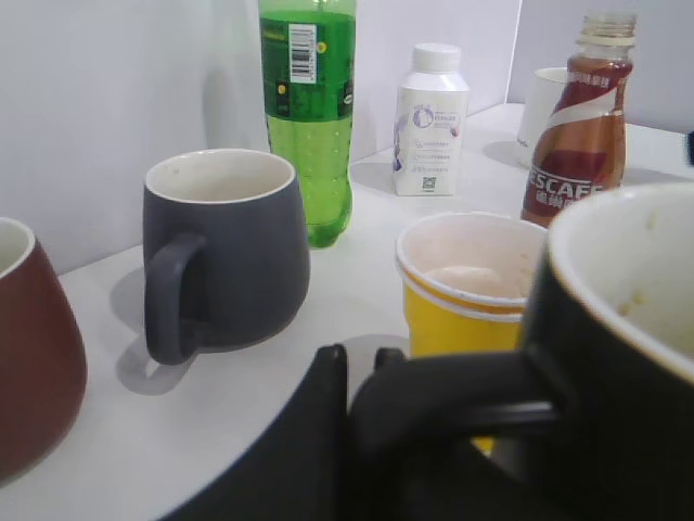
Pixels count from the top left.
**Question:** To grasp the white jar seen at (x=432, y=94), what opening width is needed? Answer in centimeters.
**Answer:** That'd be about 5.6 cm.

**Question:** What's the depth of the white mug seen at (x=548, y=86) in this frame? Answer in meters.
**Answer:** I'd say 0.505 m.

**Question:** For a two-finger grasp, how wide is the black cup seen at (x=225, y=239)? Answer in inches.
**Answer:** Roughly 3.3 in.

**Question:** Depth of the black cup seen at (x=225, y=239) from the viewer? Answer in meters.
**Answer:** The black cup seen at (x=225, y=239) sits about 0.254 m away.

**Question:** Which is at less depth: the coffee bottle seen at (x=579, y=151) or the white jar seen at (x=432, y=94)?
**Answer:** Pretty sure it's the coffee bottle.

